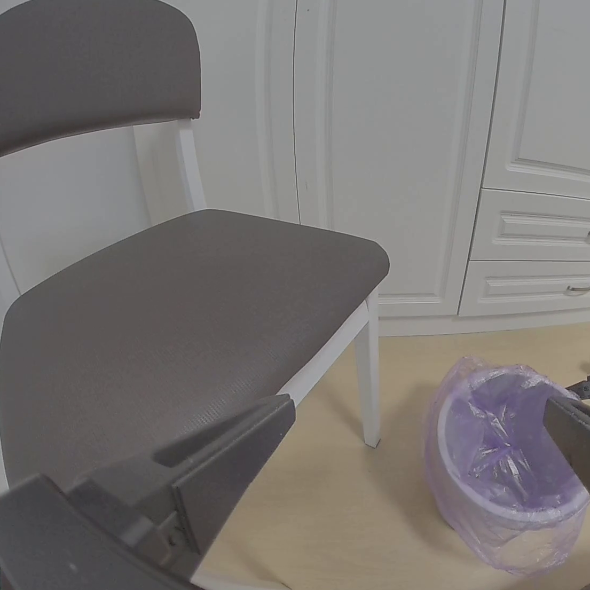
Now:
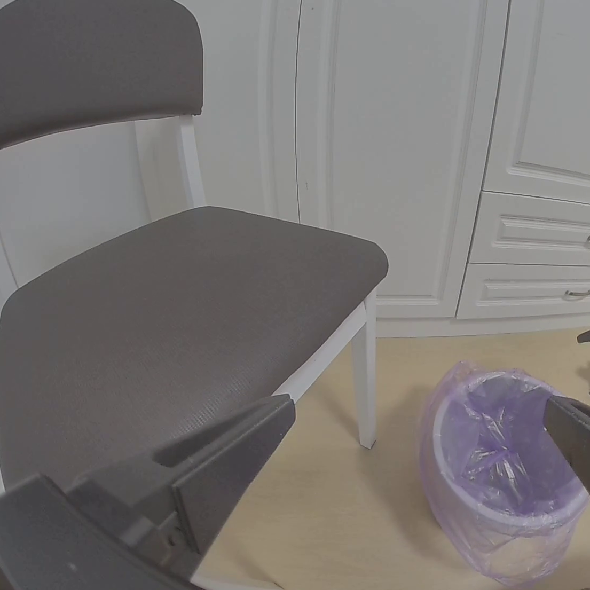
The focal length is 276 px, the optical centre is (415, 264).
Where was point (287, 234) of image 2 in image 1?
[288, 235]
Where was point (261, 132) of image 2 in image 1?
[260, 134]
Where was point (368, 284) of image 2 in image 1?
[370, 284]
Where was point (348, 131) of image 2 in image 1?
[346, 131]
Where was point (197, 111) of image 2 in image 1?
[195, 115]
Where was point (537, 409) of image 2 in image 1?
[537, 408]
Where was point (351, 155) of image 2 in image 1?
[350, 155]
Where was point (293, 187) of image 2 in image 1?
[293, 188]
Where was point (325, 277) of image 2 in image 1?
[327, 277]
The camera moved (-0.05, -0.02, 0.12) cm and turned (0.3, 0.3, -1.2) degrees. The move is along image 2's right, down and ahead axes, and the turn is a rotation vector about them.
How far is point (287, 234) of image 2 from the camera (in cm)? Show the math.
Match in image 1: (288, 235)
Lens distortion: too large to triangulate
Depth ≈ 31.4 cm
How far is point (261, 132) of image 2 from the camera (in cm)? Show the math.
Match in image 1: (260, 134)
Lens distortion: too large to triangulate
Depth ≈ 47.7 cm
